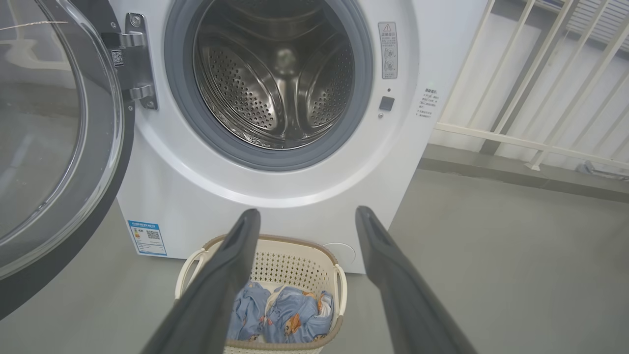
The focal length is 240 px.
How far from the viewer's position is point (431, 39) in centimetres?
35.6

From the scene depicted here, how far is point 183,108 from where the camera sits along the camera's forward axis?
0.400 meters

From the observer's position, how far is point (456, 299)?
25.14 inches

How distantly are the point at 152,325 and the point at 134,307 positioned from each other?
0.203ft

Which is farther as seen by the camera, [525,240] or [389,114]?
[525,240]

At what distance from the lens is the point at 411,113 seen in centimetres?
41.1

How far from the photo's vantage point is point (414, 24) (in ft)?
1.126

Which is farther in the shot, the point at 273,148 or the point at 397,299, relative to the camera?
the point at 273,148

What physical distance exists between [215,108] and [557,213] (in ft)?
5.156

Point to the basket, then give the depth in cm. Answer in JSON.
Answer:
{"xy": [295, 255], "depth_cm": 55.3}

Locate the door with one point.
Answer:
(54, 137)

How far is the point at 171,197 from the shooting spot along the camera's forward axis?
18.75 inches

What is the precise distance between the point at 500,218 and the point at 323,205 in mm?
951

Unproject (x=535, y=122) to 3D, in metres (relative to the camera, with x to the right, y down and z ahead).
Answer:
(1.216, -0.278, 1.299)

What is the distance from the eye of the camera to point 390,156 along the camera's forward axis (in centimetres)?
45.2

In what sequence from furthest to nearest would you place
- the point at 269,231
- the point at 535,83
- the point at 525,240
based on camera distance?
the point at 535,83, the point at 525,240, the point at 269,231

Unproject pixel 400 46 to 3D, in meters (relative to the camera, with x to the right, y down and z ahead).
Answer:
(0.132, -0.192, 0.367)

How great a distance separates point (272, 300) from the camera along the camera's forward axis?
49.1cm

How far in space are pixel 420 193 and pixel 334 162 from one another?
77.0cm
